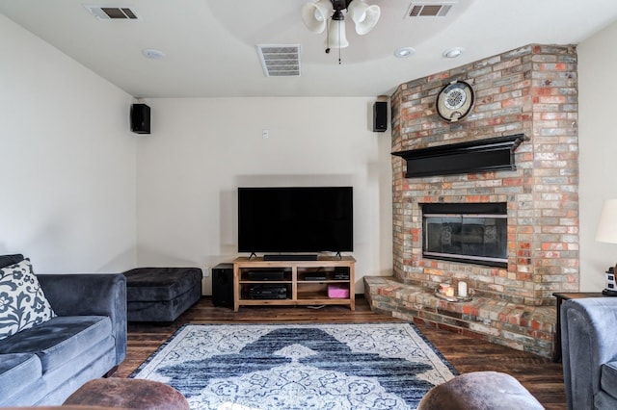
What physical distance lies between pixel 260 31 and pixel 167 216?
2526mm

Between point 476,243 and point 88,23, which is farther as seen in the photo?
point 476,243

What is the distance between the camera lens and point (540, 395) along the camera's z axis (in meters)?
1.80

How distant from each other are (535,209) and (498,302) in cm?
89

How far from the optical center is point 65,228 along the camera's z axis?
269 cm

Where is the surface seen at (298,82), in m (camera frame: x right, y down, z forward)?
(-0.11, -1.35, 3.23)

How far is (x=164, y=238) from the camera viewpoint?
3740 mm

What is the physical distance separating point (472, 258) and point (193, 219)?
324 cm

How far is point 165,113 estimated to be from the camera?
3.75m

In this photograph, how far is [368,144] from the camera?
3695 mm

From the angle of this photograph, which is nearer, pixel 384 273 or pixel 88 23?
pixel 88 23

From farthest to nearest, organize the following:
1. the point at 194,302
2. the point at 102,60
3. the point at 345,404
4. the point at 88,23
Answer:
1. the point at 194,302
2. the point at 102,60
3. the point at 88,23
4. the point at 345,404

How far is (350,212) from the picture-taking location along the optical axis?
3420mm

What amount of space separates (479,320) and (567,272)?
852 mm

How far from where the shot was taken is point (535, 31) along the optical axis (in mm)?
2346

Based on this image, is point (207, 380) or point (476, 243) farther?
point (476, 243)

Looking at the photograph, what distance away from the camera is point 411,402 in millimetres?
1712

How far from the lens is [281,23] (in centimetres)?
220

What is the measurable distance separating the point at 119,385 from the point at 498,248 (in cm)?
307

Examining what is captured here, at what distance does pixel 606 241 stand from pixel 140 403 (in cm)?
268

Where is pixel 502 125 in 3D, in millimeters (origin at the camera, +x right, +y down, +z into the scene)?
(1795, -735, 2719)

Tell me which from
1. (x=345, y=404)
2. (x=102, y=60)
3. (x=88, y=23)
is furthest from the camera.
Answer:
(x=102, y=60)

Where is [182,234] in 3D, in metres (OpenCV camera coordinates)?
(-1.60, 0.37, 3.74)
